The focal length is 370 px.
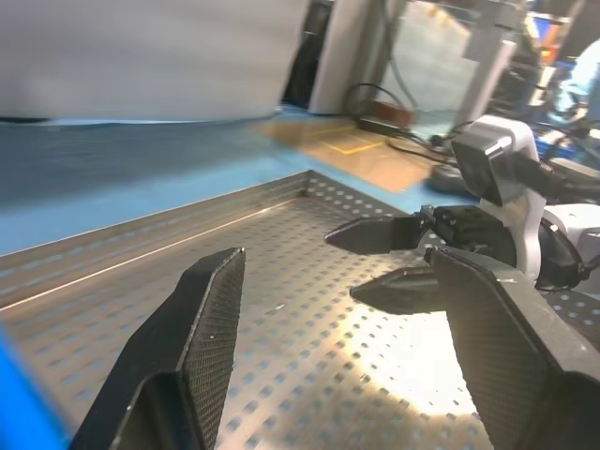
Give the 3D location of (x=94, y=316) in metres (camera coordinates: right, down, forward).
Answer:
(-0.145, 0.063, 0.256)

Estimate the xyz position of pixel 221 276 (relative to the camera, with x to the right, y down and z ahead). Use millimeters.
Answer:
(-19, 12, 85)

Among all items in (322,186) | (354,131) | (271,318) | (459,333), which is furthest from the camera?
(354,131)

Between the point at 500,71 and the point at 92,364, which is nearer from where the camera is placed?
the point at 92,364

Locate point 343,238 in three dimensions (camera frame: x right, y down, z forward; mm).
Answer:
(31, 9, 277)

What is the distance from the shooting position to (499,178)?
0.217 m

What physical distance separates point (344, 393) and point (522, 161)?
183 millimetres

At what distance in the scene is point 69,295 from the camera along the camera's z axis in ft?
0.872

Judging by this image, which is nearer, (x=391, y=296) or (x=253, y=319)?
(x=391, y=296)

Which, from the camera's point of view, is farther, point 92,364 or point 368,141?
point 368,141

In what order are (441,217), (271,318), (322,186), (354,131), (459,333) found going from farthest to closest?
(354,131) > (322,186) > (271,318) > (441,217) > (459,333)

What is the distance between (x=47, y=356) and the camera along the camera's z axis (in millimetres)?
221

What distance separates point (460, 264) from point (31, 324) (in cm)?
26.6

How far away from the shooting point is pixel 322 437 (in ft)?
0.709

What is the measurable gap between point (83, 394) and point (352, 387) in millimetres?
166

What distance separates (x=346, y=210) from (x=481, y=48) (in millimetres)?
681

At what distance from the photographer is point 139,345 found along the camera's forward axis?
2.56 inches

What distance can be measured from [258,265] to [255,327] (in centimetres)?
8.2

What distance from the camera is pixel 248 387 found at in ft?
0.776

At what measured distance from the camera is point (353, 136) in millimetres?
929

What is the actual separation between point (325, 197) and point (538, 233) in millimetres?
298

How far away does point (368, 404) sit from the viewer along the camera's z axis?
0.244 metres

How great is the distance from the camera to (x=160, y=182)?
18.36 inches
